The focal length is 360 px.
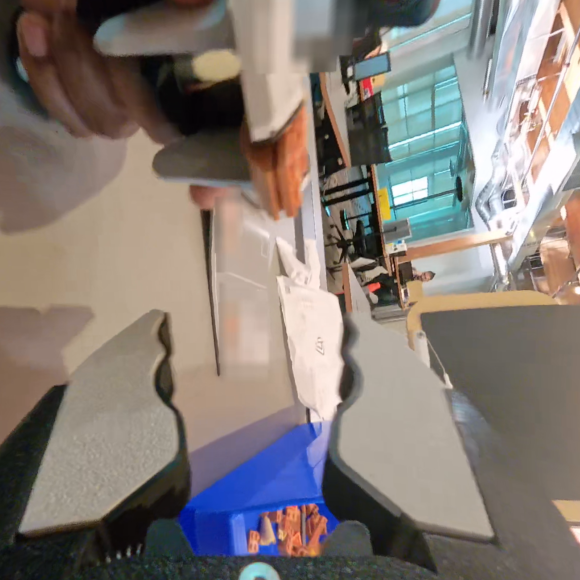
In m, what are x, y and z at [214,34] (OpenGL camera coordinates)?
(-0.022, 0.069, -0.110)

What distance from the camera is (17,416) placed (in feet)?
0.441

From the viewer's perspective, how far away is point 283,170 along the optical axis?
10.2 cm

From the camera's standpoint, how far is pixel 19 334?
14.5 centimetres

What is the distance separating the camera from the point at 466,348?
59.2 cm

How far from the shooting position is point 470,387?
56.3cm

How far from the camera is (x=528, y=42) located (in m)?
5.179

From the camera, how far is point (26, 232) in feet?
0.527

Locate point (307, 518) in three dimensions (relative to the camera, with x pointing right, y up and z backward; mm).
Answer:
(19, -279, -401)

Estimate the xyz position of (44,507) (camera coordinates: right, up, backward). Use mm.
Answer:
(-43, -38, -54)

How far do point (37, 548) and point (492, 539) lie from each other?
0.074m

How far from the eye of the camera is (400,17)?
0.653 feet

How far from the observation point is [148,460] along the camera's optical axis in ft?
0.211
